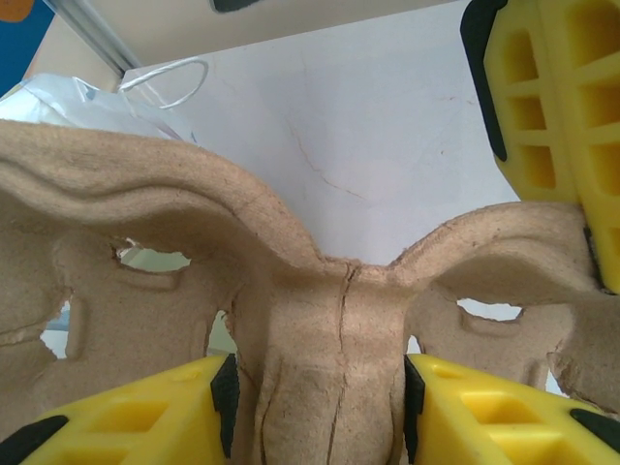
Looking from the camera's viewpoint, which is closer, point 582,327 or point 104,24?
point 582,327

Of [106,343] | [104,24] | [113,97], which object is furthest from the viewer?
[104,24]

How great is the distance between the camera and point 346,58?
0.565 m

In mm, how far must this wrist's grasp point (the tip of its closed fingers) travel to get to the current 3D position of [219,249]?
42

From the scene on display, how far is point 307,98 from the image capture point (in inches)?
21.90

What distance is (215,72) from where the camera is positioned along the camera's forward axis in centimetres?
64.9

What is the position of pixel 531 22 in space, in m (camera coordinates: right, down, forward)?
(0.044, -0.041, 0.074)

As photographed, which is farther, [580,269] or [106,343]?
[106,343]

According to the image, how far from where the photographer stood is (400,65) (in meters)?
0.527

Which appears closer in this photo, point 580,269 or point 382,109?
point 580,269

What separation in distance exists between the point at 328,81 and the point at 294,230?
1.719ft

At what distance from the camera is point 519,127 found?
89mm

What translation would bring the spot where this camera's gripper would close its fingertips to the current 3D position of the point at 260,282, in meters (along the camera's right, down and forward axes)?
(-0.014, -0.022, 0.003)

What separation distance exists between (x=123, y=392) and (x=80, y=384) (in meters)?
0.062

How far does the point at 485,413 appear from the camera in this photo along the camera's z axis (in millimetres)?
71

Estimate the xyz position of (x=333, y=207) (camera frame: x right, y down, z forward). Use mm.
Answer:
(28, -29, 466)

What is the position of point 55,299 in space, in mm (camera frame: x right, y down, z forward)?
(-77, 20, 113)

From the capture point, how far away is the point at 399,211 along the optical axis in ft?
1.435

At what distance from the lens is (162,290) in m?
0.116

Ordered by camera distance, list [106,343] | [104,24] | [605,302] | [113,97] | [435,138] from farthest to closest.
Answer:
[104,24] > [435,138] > [113,97] > [106,343] > [605,302]

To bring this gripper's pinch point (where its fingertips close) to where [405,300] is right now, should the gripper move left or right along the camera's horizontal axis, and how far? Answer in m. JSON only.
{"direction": "right", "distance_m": 0.020}

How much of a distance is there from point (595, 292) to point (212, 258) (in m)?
0.098

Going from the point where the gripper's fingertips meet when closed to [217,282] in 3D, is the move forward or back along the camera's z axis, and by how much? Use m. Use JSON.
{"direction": "forward", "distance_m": 0.019}

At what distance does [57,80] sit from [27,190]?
0.252 metres

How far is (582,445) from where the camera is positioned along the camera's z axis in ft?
0.178

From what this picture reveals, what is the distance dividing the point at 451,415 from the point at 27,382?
0.121 m

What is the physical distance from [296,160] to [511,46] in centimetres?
43.9
